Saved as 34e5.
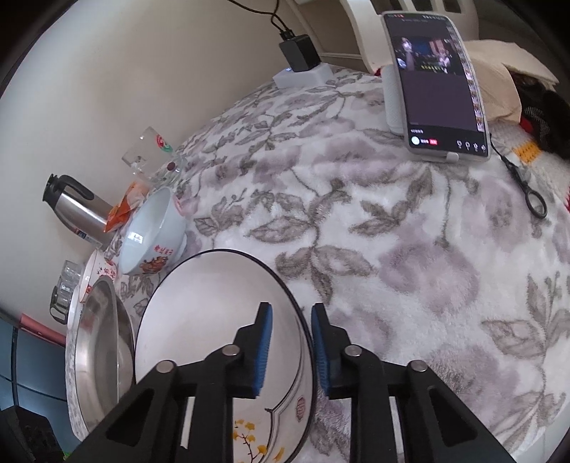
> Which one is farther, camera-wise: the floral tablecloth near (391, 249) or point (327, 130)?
Looks like point (327, 130).
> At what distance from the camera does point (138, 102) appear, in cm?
The camera is 35.9cm from point (138, 102).
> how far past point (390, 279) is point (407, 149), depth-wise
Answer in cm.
I'd say 3.2cm.
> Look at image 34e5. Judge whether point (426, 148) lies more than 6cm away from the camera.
yep
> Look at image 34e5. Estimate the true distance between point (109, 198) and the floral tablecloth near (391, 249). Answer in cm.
Roughly 75.3cm in a straight line.
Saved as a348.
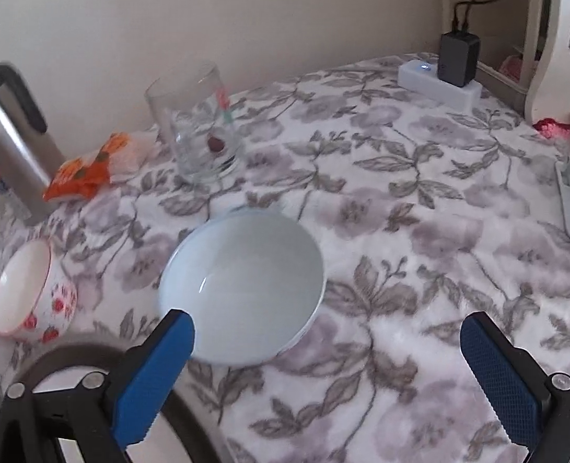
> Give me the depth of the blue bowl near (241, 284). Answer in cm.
Its depth is about 23.1cm.
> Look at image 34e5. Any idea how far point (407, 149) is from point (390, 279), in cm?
That's roughly 11.6cm.
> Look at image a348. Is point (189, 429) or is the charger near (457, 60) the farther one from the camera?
The charger near (457, 60) sits farther back.
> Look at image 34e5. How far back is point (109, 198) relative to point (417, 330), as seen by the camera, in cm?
40.4cm, approximately.
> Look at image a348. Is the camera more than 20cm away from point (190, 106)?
yep
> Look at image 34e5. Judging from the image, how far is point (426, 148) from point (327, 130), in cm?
I get 11.7cm.
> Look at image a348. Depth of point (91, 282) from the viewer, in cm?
29.7cm, roughly.
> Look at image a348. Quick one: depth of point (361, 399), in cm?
About 18.4cm from the camera.
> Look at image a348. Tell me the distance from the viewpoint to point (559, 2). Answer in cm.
17.5cm from the camera.
